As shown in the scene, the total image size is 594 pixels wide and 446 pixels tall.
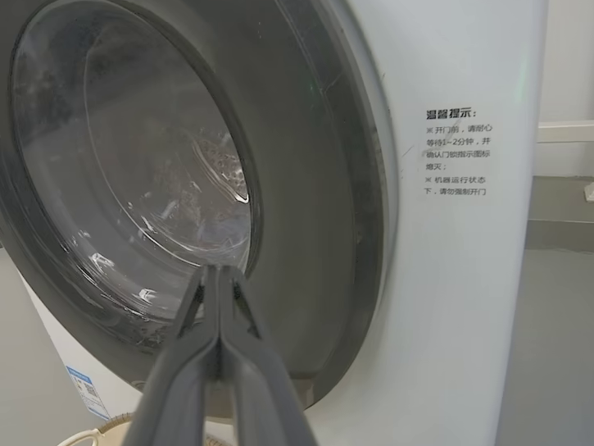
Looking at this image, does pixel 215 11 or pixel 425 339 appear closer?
pixel 215 11

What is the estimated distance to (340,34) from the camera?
0.542 ft

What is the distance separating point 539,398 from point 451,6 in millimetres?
621

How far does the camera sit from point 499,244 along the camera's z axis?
22.4 cm

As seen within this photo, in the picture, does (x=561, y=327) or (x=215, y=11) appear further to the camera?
(x=561, y=327)

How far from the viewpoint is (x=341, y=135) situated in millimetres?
179

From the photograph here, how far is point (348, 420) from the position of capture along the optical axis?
33.9 cm

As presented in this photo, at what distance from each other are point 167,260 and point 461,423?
28.2 cm

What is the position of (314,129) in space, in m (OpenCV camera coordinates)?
(0.007, -0.041, 0.184)

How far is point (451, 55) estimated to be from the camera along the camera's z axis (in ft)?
0.630

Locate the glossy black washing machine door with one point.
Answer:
(141, 164)

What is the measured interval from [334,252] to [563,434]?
1.798 feet

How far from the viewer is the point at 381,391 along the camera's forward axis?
30.8 cm

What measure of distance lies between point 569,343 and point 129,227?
2.296 feet

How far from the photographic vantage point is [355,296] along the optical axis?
21.9 centimetres

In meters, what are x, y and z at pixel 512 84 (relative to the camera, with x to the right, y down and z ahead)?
(0.089, -0.059, 0.189)

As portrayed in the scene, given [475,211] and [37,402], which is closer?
[475,211]

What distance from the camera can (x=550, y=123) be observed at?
0.903m
